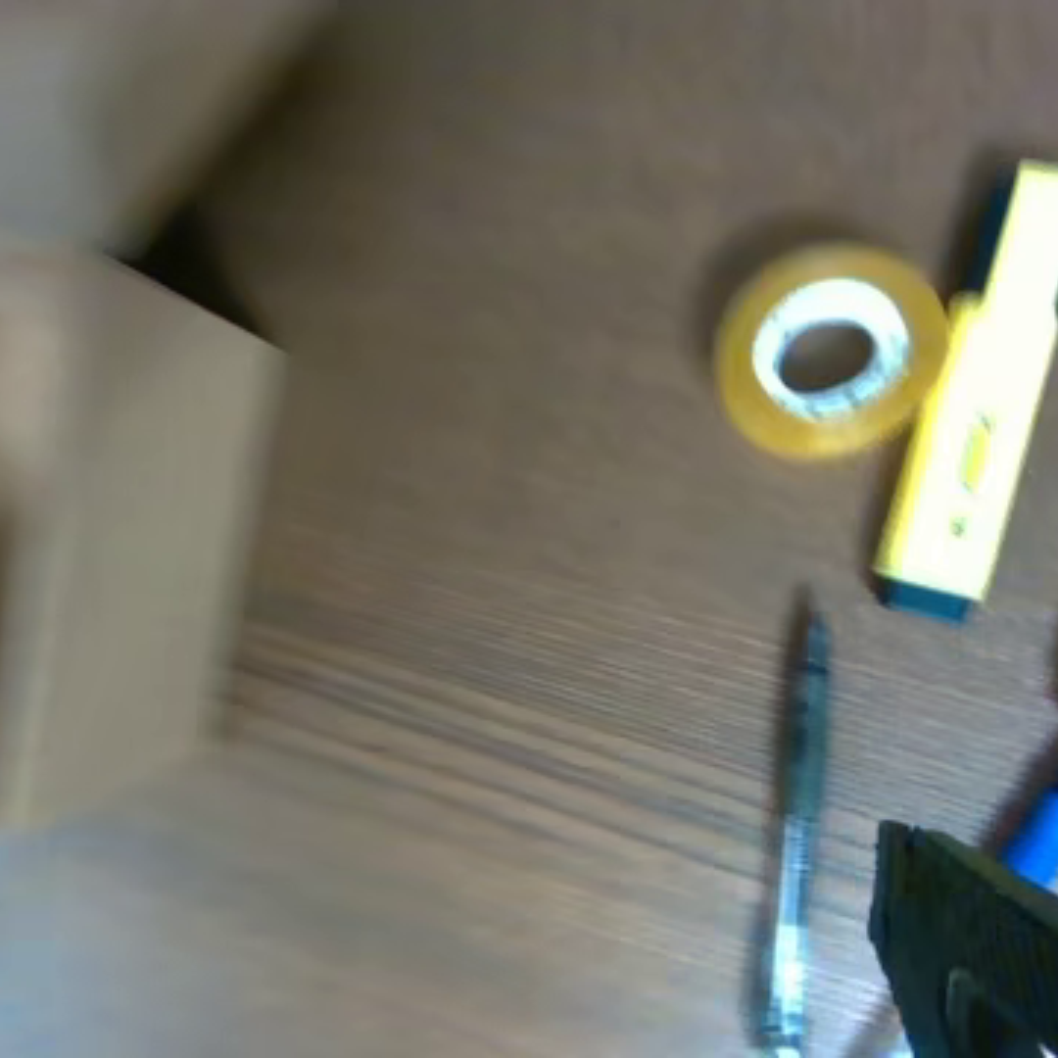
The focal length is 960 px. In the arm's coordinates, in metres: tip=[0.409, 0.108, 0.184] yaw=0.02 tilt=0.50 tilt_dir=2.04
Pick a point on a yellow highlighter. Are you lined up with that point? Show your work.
Yellow highlighter: pixel (944, 530)
Spot straight below the gripper: (576, 654)
Offset right in the image ≈ 0.096 m
Offset up in the image ≈ 0.037 m
Image right, in the arm's axes = (cos(yaw), sin(yaw)) = (cos(0.02), sin(0.02)) = (1.000, 0.020)
Image up, in the arm's axes = (-sin(yaw), cos(yaw)) = (-0.020, 1.000)
Move = offset right × image right + offset up × image up = 0.096 × (1.000, 0.020) + 0.037 × (-0.020, 1.000) = (0.095, 0.039) m
Goal = tip + move = (0.409, 0.108) + (0.095, 0.039) = (0.504, 0.147) m
Distance to move = √(0.095² + 0.039²) = 0.103 m
Lined up (within 0.02 m)? 0.103 ≥ 0.02, so no
